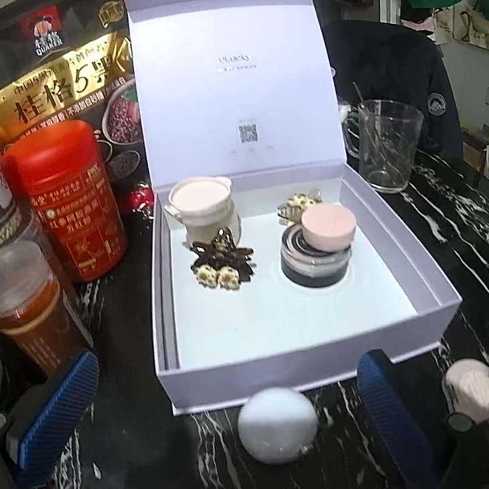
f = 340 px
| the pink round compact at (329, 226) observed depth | 0.287 metres |
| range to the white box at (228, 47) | 0.330 metres |
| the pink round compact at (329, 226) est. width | 0.048 metres |
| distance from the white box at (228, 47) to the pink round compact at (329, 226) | 0.230 metres |
